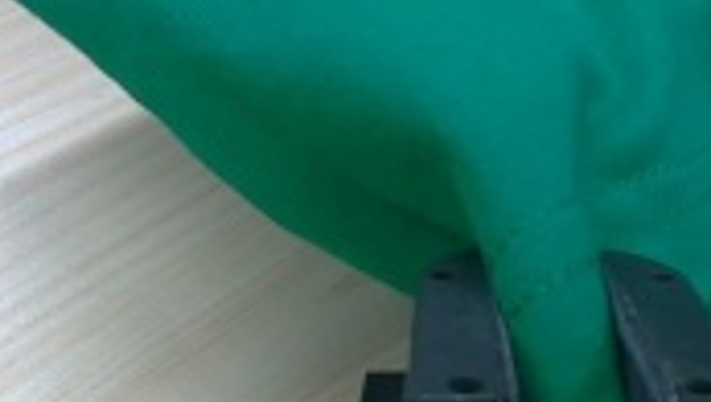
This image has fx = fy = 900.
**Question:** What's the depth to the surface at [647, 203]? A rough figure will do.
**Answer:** 0.13 metres.

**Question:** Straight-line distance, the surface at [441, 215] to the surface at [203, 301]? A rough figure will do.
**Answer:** 0.12 metres.

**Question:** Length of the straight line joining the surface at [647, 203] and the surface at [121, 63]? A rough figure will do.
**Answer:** 0.09 metres.

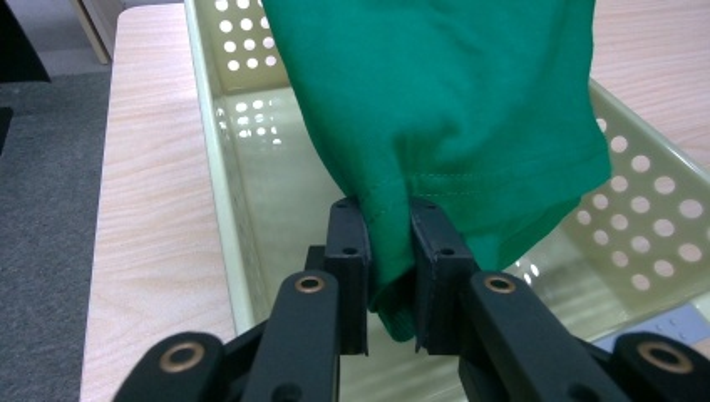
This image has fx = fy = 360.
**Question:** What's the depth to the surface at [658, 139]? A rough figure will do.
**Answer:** 0.18 metres.

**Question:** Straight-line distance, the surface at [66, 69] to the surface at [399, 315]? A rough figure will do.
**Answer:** 1.81 metres.

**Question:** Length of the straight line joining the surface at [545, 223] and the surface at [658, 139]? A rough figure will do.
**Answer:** 0.07 metres.

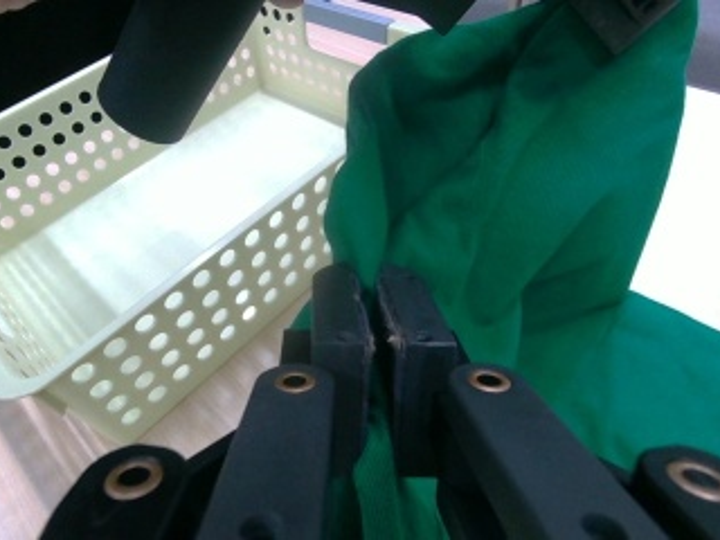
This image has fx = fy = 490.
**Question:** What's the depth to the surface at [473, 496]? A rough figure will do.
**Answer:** 0.07 metres.

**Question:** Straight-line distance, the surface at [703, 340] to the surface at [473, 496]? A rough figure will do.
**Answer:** 0.22 metres.

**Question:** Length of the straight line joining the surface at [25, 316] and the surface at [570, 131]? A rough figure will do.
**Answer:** 0.31 metres.

